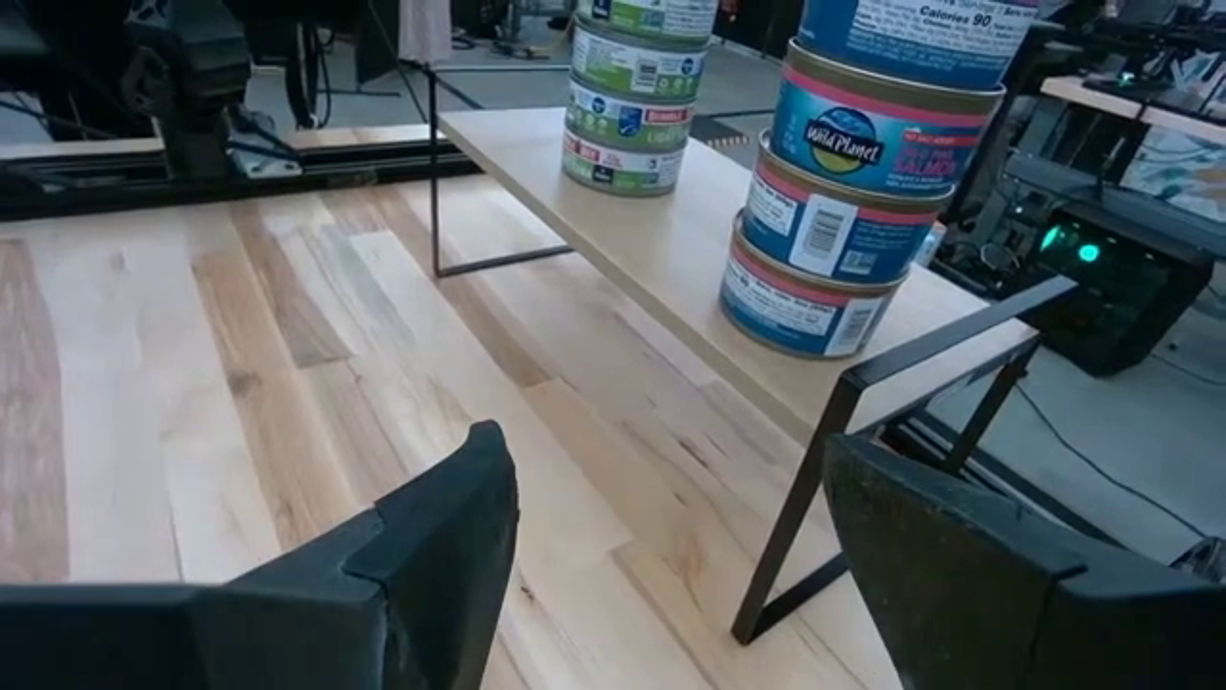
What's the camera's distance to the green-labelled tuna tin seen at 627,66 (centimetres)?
Roughly 36.5 cm.
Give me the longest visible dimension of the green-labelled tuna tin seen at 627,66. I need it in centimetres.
Roughly 7.9 cm.
